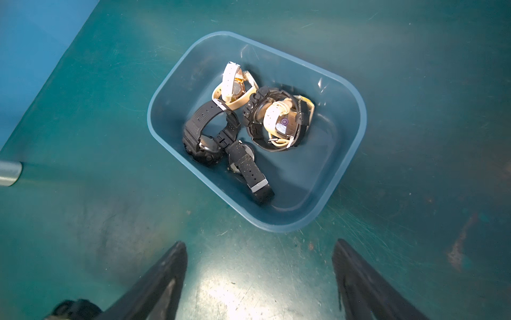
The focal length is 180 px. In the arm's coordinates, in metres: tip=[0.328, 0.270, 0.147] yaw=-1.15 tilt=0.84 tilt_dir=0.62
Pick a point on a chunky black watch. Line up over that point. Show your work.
Chunky black watch: at (267, 95)
Going straight down, the gripper lands at: (283, 240)
Gap right in the image ≈ -0.008 m
Gap up in the image ≈ 0.155 m
Image right, in the arm's axes = (cos(yaw), sin(yaw)) = (cos(-1.15), sin(-1.15)) = (0.408, -0.913)
Image up, in the arm's axes = (-sin(yaw), cos(yaw)) = (0.913, 0.408)
Move = gap right * image right + gap up * image up = -0.008 * (0.408, -0.913) + 0.155 * (0.913, 0.408) = (0.138, 0.071) m
Goal = tip + move = (0.328, 0.270) + (0.138, 0.071) = (0.466, 0.341) m
Distance to move = sqrt(0.138^2 + 0.071^2) = 0.155 m
Lined up before the move (within 0.02 m)? 0.155 >= 0.02, so no
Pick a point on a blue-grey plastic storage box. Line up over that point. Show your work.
Blue-grey plastic storage box: at (304, 171)
Going straight down, the gripper lands at: (283, 240)
Gap right in the image ≈ 0.032 m
Gap up in the image ≈ 0.078 m
Image right, in the arm's axes = (cos(yaw), sin(yaw)) = (cos(-1.15), sin(-1.15)) = (0.408, -0.913)
Image up, in the arm's axes = (-sin(yaw), cos(yaw)) = (0.913, 0.408)
Move = gap right * image right + gap up * image up = 0.032 * (0.408, -0.913) + 0.078 * (0.913, 0.408) = (0.084, 0.003) m
Goal = tip + move = (0.328, 0.270) + (0.084, 0.003) = (0.412, 0.273) m
Distance to move = sqrt(0.084^2 + 0.003^2) = 0.084 m
Lined up before the move (within 0.02 m)? 0.084 >= 0.02, so no
